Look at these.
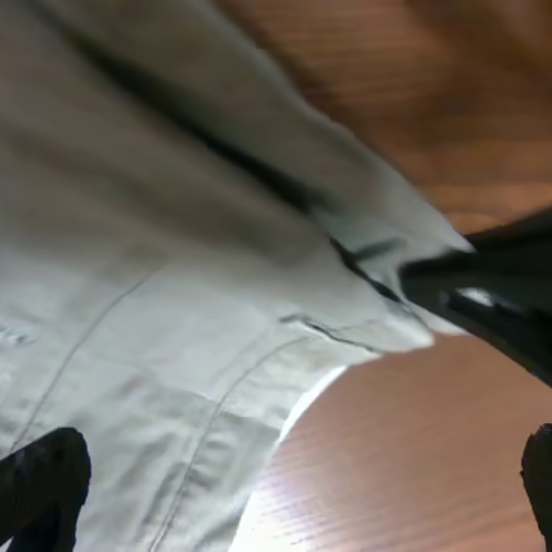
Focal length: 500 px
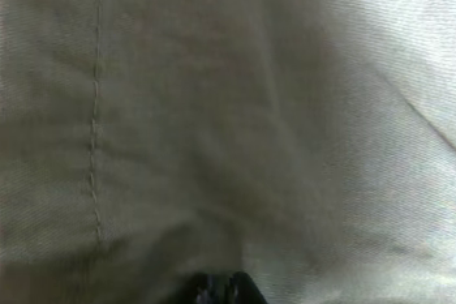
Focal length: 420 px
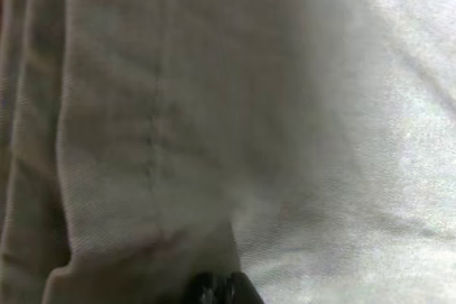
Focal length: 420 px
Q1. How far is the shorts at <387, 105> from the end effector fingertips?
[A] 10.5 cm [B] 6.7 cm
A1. [B] 6.7 cm

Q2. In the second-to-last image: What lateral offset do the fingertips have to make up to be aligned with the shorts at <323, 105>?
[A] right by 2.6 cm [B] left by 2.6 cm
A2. [A] right by 2.6 cm

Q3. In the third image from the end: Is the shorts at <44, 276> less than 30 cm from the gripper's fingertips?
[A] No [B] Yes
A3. [B] Yes

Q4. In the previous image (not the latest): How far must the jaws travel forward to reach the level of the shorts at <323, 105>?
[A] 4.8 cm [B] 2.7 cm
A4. [B] 2.7 cm

